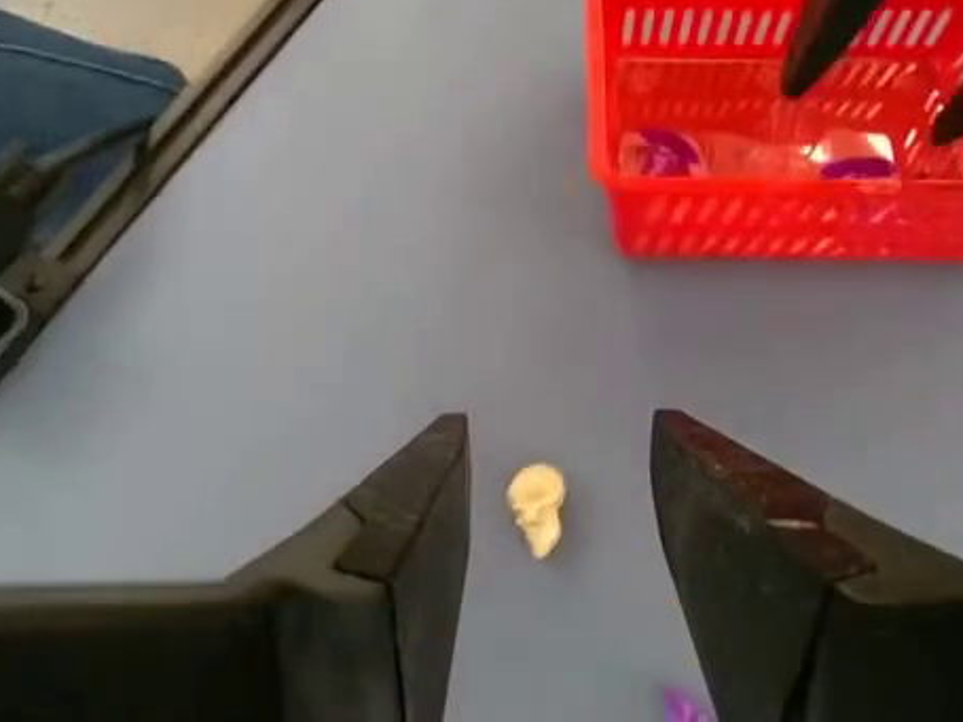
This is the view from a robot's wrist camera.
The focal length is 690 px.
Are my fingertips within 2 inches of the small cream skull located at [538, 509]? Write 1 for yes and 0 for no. 0
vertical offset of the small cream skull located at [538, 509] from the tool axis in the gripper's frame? 2.2 inches down
